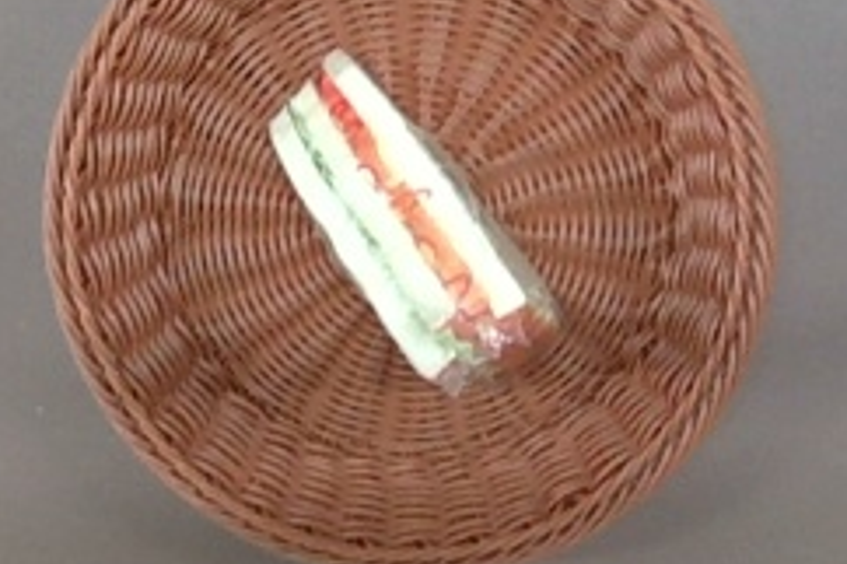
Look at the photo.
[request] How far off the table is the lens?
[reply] 23.4 inches
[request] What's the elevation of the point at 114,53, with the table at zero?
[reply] 2.2 inches
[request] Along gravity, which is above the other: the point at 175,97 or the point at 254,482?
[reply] The point at 254,482
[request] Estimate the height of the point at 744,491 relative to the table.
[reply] 0.0 inches
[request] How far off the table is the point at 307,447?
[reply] 0.7 inches
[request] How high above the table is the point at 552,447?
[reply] 1.1 inches
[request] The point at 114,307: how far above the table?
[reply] 1.5 inches
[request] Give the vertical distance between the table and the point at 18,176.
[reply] 0.0 inches
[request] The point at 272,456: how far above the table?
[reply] 1.0 inches
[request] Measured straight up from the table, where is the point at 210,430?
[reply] 1.2 inches
